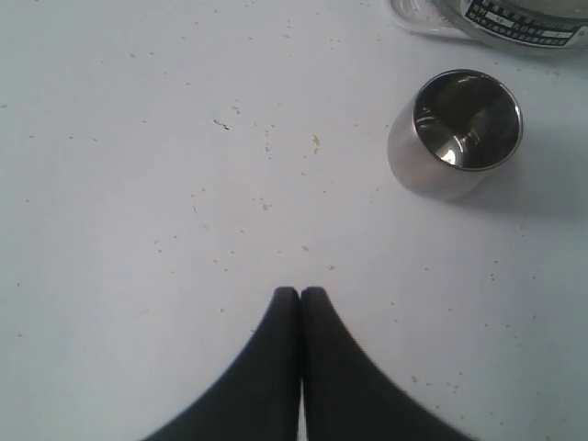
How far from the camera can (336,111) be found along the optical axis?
0.353m

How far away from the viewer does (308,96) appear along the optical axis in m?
0.356

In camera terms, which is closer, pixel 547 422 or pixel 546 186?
pixel 547 422

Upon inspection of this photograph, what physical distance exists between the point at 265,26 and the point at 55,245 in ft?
0.757

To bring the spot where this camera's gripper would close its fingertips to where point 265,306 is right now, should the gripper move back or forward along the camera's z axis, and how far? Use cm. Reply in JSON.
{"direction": "forward", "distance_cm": 19.0}

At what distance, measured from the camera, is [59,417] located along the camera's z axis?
0.286 m

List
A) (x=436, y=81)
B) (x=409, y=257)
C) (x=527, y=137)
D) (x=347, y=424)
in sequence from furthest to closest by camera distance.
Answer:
(x=527, y=137)
(x=409, y=257)
(x=436, y=81)
(x=347, y=424)

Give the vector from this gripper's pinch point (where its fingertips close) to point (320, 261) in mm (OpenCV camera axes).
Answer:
(17, 12, 200)

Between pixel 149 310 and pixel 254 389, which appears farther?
pixel 149 310

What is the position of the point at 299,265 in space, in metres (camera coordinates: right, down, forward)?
(0.004, 0.046, 0.319)

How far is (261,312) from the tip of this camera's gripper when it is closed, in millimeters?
195

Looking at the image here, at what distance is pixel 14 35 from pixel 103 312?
233 mm

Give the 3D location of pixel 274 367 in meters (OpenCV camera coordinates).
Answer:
(-0.003, 0.029, 0.079)

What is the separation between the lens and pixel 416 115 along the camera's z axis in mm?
278

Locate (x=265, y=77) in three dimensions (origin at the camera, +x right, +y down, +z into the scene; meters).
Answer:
(-0.022, -0.097, 0.359)

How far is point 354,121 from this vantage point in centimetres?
35.1

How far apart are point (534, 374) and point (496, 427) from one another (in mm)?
43

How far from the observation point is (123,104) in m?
0.349

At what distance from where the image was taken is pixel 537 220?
333mm

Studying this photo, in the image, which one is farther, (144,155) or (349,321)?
(144,155)

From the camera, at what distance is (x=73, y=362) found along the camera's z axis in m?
0.296

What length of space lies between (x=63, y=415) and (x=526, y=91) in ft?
1.326

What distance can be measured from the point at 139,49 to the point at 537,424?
0.390 m

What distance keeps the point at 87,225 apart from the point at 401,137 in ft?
0.739

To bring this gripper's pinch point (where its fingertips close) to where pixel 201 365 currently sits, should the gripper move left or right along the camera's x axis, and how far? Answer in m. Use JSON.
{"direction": "left", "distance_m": 0.062}

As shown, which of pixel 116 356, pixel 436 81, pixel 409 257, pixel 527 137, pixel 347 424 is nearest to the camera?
pixel 347 424

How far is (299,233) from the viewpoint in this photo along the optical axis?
0.325 metres
